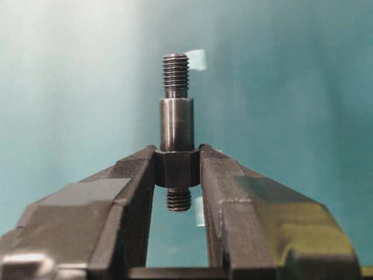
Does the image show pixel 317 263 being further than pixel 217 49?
No

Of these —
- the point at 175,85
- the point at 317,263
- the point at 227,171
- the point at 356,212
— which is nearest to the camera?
the point at 317,263

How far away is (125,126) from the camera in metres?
0.23

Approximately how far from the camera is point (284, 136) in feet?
0.72

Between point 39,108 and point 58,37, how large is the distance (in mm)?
47

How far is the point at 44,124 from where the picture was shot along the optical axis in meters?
0.23

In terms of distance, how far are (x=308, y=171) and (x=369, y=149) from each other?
3.7 cm

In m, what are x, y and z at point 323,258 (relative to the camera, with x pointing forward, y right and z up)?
(0.061, 0.022, -0.018)

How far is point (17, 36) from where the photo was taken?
240mm

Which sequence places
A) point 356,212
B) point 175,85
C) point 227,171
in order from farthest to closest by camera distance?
point 356,212 → point 175,85 → point 227,171

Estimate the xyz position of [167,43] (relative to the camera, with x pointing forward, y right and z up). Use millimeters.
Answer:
(234, -11, 63)

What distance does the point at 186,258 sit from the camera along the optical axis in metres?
0.21

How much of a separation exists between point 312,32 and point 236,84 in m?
0.06

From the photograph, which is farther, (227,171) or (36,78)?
(36,78)

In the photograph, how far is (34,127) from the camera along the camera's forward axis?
0.23m

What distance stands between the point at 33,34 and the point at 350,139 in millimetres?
203

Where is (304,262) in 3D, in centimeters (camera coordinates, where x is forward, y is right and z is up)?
(6.0, 1.9, -1.9)

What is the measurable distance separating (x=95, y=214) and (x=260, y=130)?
162mm

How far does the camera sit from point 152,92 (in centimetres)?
23.0

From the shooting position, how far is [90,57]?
235 mm

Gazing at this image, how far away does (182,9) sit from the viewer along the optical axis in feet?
0.78

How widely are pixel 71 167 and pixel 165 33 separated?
0.10 meters

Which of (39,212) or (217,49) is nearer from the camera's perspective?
(39,212)
